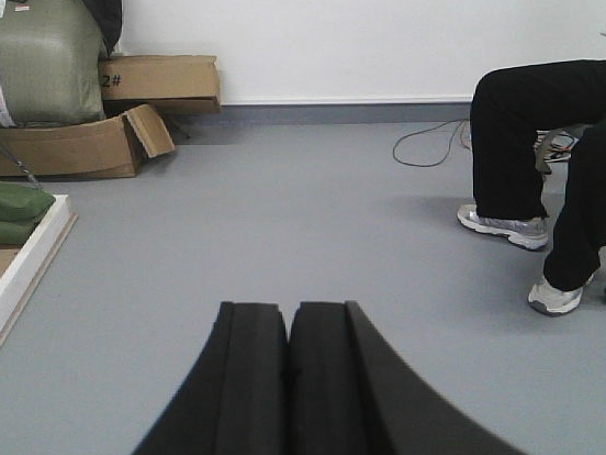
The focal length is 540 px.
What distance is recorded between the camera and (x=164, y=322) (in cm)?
145.2

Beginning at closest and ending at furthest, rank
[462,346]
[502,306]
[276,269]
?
[462,346] < [502,306] < [276,269]

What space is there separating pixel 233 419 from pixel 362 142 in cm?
246.0

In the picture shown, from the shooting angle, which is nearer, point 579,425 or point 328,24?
point 579,425

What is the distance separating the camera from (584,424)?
3.942 ft

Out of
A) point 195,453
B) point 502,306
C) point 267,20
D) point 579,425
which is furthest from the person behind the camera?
point 267,20

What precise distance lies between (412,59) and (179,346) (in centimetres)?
175.6

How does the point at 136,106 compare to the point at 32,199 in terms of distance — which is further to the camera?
the point at 136,106

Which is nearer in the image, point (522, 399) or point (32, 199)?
point (522, 399)

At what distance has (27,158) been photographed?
2056 millimetres

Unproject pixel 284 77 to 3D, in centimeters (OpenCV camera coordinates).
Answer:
(-8.6, -70.9, 253.0)

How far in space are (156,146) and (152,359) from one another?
3.536ft

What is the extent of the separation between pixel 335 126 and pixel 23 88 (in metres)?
1.376

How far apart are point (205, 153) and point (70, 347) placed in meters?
1.201

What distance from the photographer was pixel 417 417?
0.273 feet

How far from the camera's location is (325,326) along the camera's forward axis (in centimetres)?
11.2

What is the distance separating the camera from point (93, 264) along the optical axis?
1.673 meters

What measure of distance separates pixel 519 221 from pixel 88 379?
1.334 meters

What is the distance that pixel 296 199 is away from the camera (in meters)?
2.029

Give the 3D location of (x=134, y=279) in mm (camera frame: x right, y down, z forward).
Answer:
(-498, 154, 1605)

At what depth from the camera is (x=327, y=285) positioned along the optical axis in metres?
1.595

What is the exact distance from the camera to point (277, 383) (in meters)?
0.095

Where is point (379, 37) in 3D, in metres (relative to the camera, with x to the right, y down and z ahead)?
(0.345, -0.860, 2.433)
